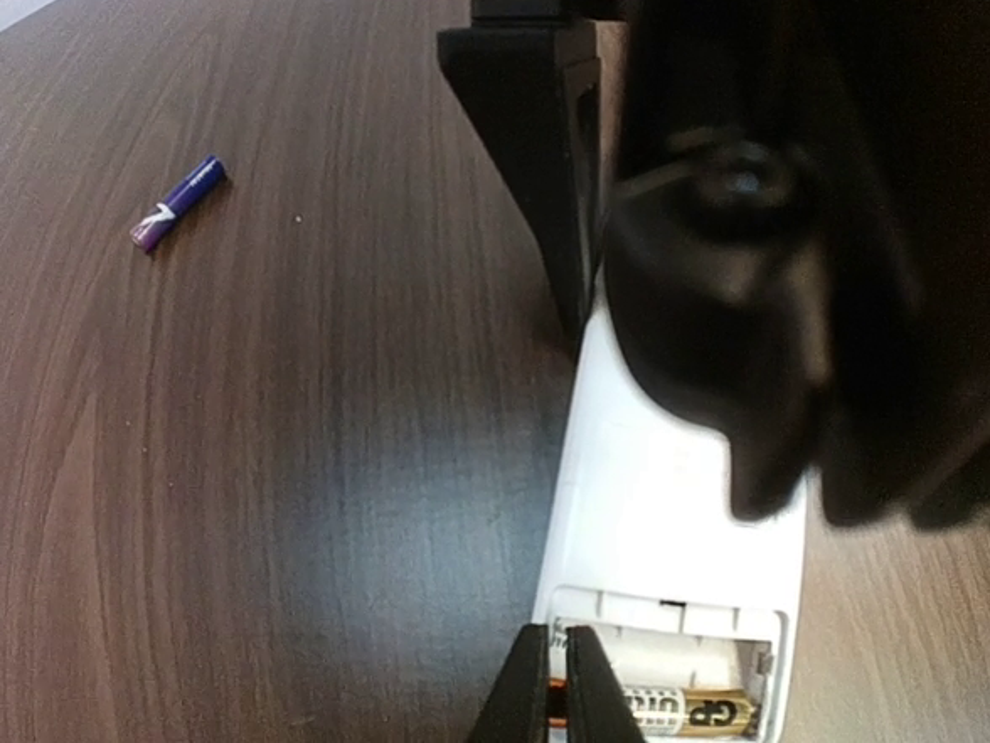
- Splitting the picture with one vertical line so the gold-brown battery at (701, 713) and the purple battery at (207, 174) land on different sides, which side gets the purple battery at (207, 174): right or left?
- Left.
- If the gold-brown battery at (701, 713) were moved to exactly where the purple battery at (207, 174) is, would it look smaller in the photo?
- Yes.
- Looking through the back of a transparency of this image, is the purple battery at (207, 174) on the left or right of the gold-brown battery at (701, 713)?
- Right.
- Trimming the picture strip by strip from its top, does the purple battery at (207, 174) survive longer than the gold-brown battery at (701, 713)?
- No.
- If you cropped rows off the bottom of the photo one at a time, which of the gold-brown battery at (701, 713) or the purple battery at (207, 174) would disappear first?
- The gold-brown battery.
